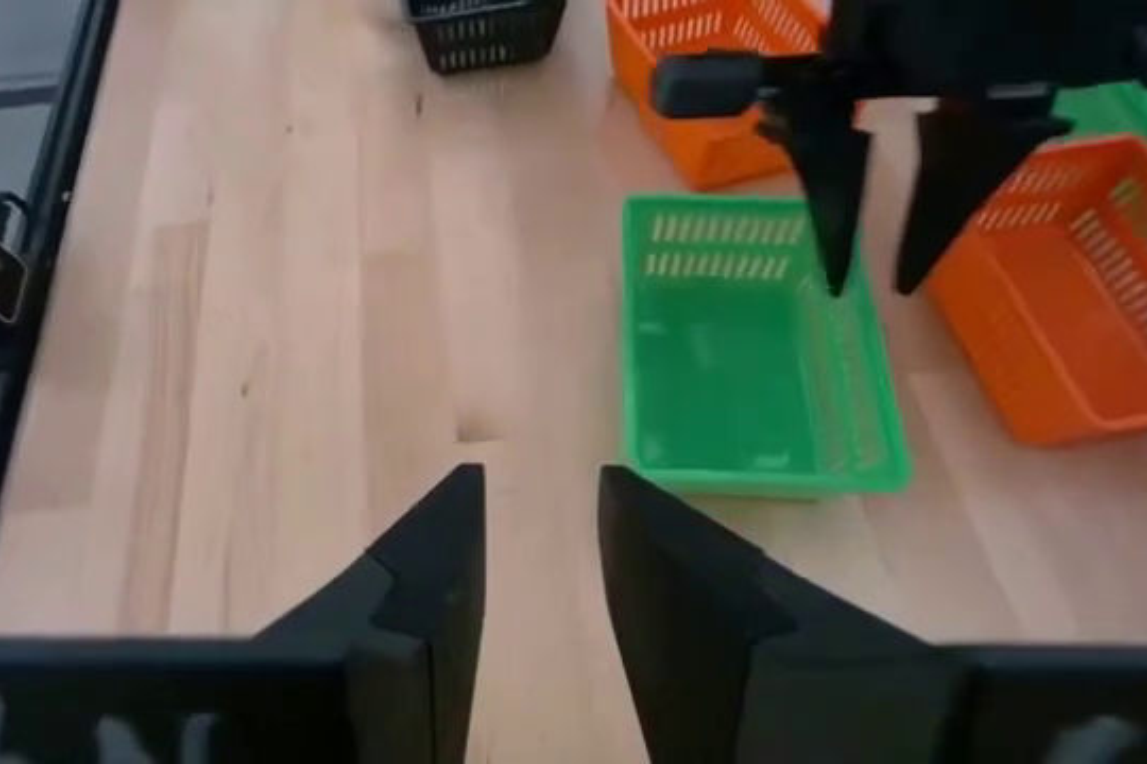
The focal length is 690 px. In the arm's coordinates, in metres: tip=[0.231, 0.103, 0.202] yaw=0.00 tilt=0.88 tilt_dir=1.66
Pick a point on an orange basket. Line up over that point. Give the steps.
Orange basket: at (1046, 285)
Spot straight below the gripper: (559, 672)
Gap right in the image ≈ 0.275 m
Gap up in the image ≈ 0.195 m
Image right, in the arm's axes = (cos(yaw), sin(yaw)) = (cos(0.00), sin(0.00)) = (1.000, 0.000)
Image up, in the arm's axes = (-sin(yaw), cos(yaw)) = (0.000, 1.000)
Move = gap right * image right + gap up * image up = 0.275 * (1.000, 0.000) + 0.195 * (0.000, 1.000) = (0.275, 0.195) m
Target = tip + move = (0.231, 0.103) + (0.275, 0.195) = (0.506, 0.298) m
Distance to move = sqrt(0.275^2 + 0.195^2) = 0.337 m
Lined up before the move (within 0.02 m)? 0.337 >= 0.02, so no
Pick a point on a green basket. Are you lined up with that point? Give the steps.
Green basket: at (763, 414)
Spot straight below the gripper: (559, 672)
Gap right in the image ≈ 0.109 m
Gap up in the image ≈ 0.121 m
Image right, in the arm's axes = (cos(yaw), sin(yaw)) = (cos(0.00), sin(0.00)) = (1.000, 0.000)
Image up, in the arm's axes = (-sin(yaw), cos(yaw)) = (0.000, 1.000)
Move = gap right * image right + gap up * image up = 0.109 * (1.000, 0.000) + 0.121 * (0.000, 1.000) = (0.109, 0.121) m
Target = tip + move = (0.231, 0.103) + (0.109, 0.121) = (0.340, 0.224) m
Distance to move = sqrt(0.109^2 + 0.121^2) = 0.163 m
Lined up (within 0.02 m)? 0.163 >= 0.02, so no
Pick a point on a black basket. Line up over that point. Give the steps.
Black basket: at (478, 32)
Spot straight below the gripper: (559, 672)
Gap right in the image ≈ -0.036 m
Gap up in the image ≈ 0.396 m
Image right, in the arm's axes = (cos(yaw), sin(yaw)) = (cos(0.00), sin(0.00)) = (1.000, 0.000)
Image up, in the arm's axes = (-sin(yaw), cos(yaw)) = (0.000, 1.000)
Move = gap right * image right + gap up * image up = -0.036 * (1.000, 0.000) + 0.396 * (0.000, 1.000) = (-0.036, 0.396) m
Target = tip + move = (0.231, 0.103) + (-0.036, 0.396) = (0.195, 0.499) m
Distance to move = sqrt((-0.036)^2 + 0.396^2) = 0.398 m
Lined up before the move (within 0.02 m)? 0.398 >= 0.02, so no
